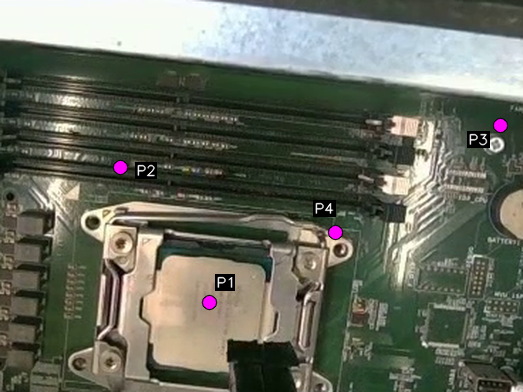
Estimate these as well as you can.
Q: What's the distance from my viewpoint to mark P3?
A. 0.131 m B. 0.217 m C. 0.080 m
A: B. 0.217 m
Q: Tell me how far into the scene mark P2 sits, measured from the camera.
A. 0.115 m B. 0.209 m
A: B. 0.209 m
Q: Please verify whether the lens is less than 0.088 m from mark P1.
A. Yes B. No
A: B. No
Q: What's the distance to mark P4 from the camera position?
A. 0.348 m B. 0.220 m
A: B. 0.220 m
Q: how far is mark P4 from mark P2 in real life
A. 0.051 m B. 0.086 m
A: B. 0.086 m
